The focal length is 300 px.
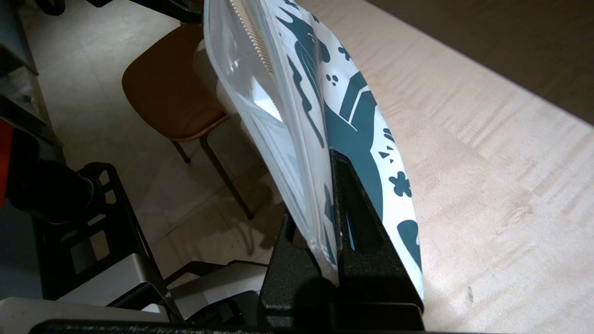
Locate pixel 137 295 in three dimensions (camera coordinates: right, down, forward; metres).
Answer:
(-0.233, 0.188, 0.428)

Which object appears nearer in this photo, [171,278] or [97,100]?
[171,278]

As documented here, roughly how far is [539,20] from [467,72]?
103 mm

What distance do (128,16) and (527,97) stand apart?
99.96 inches

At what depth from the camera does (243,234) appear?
110.8cm

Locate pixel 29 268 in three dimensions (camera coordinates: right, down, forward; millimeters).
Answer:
(-829, 317, 911)

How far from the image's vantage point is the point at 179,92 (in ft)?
2.713

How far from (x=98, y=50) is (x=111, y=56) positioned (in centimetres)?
17.2

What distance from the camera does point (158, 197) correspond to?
1276 millimetres

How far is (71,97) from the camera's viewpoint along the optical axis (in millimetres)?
1799

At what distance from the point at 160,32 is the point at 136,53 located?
20.7cm

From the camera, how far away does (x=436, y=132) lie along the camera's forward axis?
10.24 inches

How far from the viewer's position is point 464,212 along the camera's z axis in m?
0.222

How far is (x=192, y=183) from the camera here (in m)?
1.280

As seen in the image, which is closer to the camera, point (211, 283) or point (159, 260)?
point (211, 283)

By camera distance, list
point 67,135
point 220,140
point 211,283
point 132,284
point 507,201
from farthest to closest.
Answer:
point 67,135 > point 220,140 > point 211,283 > point 132,284 > point 507,201

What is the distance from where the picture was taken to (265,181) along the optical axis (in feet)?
3.990

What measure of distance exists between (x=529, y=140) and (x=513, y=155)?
20 mm

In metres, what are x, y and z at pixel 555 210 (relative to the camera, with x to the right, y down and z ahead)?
(0.183, 0.032, 0.211)

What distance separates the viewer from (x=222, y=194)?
1.220 metres

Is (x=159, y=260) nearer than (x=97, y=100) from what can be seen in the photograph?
Yes

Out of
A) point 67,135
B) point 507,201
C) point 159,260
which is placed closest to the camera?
point 507,201

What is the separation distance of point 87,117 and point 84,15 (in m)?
1.187
